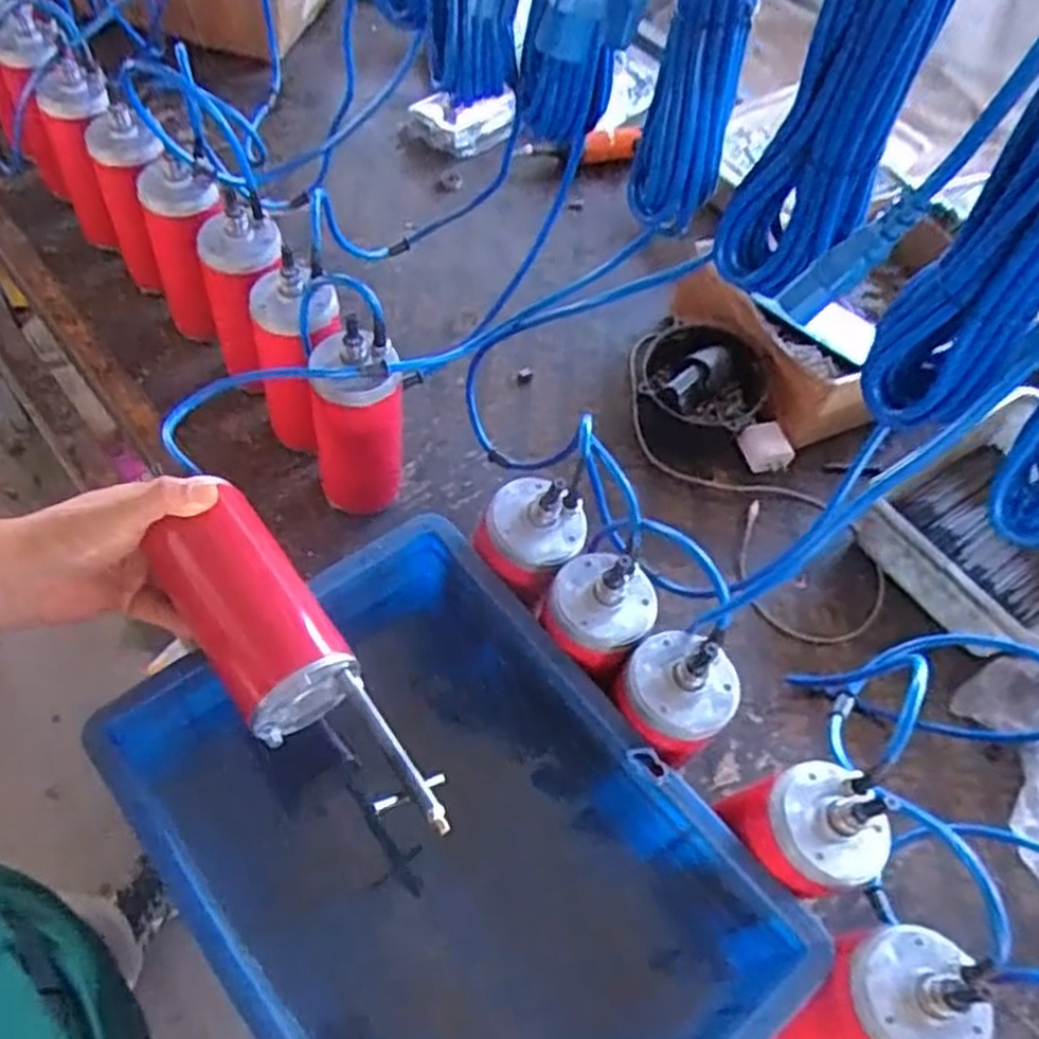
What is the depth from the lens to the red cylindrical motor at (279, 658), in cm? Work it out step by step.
Edge pixels: (212, 504), (444, 836)
True size parallel to the image plane ≈ 24.8 cm
Size in pixels = √((444 − 212)² + (836 − 504)²) = 405 px
Focal length ≈ 810 px
Depth = focal length × true size ÷ size in pixels = 810 × 24.8 ÷ 405 = 49.6 cm
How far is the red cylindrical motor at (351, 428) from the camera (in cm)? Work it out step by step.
Edge pixels: (354, 317), (358, 516)
True size parallel to the image plane ≈ 18.0 cm
Size in pixels = √((358 − 354)² + (516 − 317)²) = 199 px
Depth = focal length × true size ÷ size in pixels = 810 × 18.0 ÷ 199 = 73.3 cm
